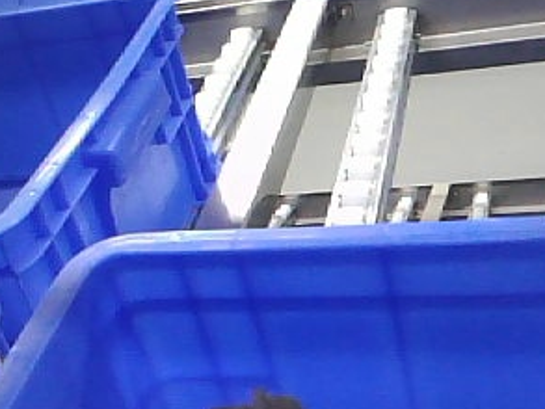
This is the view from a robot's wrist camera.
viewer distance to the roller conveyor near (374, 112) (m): 0.82
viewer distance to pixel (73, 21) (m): 0.73
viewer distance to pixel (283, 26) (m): 1.05
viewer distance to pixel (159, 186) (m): 0.64
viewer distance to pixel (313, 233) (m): 0.40
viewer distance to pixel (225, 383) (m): 0.45
